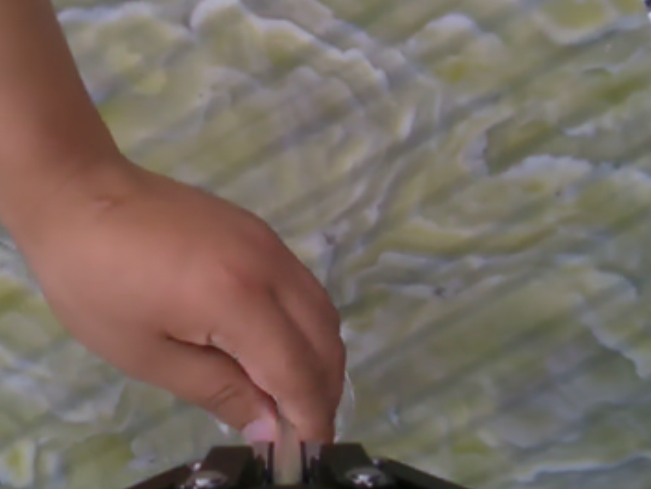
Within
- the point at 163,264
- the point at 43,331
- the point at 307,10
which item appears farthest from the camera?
the point at 43,331

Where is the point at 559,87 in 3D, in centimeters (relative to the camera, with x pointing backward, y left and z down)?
(-51.1, -14.3, -9.6)

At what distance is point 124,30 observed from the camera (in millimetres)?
470

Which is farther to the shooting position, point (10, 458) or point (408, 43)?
point (10, 458)

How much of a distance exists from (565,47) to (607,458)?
11.47 inches

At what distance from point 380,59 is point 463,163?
83mm

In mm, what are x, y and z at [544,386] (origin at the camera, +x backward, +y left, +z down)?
(-576, -149, 97)

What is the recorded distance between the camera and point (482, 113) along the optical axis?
51.0 centimetres

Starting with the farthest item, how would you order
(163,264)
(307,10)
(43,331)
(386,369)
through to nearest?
(386,369), (43,331), (307,10), (163,264)

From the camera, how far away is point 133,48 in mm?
474

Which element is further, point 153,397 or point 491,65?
point 153,397

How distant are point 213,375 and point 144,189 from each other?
0.067 metres

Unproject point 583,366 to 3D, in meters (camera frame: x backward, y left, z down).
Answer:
(-0.574, -0.175, 0.082)

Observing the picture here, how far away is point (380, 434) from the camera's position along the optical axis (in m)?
0.573

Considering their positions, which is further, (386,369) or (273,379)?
(386,369)

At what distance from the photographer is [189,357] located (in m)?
0.281

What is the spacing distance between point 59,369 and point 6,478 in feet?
0.287

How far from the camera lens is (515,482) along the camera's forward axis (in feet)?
1.959

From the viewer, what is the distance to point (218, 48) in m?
0.480

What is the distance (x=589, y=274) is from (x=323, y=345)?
0.314m

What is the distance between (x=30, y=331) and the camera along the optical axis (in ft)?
1.708

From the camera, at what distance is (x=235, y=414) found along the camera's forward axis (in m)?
0.291

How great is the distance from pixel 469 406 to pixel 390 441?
0.194ft
